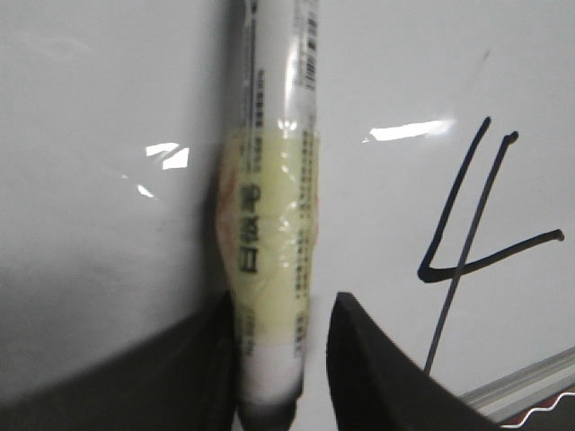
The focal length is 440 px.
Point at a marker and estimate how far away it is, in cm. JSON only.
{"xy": [268, 175], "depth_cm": 7.8}
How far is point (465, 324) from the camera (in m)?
0.150
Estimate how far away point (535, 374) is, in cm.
17.4
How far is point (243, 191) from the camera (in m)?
0.080
